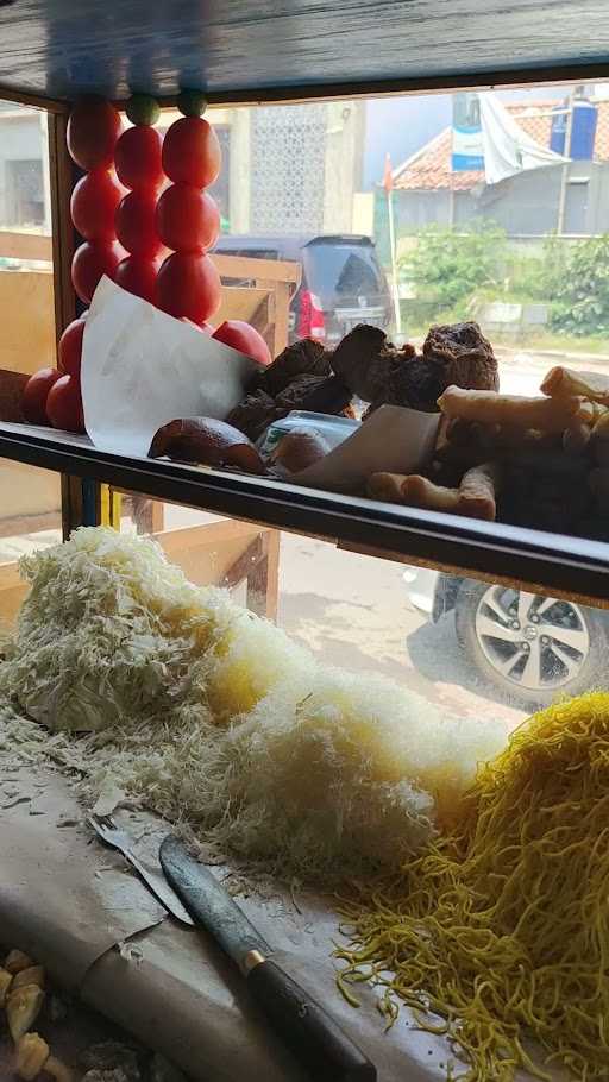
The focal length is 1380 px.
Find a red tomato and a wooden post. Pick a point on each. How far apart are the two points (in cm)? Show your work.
Red tomato: pixel (93, 132), depth ~ 117.7 cm
Wooden post: pixel (62, 180), depth ~ 125.4 cm
Difference across the image ~ 4.5 cm
Depth difference = 125.4 - 117.7 = 7.7 cm
Distance = sqrt(difference across the image**2 + depth difference**2) = sqrt(4.5**2 + 7.7**2) = 8.9 cm
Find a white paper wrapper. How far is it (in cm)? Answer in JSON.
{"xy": [150, 372], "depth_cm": 103.9}
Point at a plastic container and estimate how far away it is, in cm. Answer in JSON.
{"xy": [309, 423], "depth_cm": 95.6}
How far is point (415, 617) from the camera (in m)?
1.134
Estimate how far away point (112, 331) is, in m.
1.032
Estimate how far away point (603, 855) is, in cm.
86.8
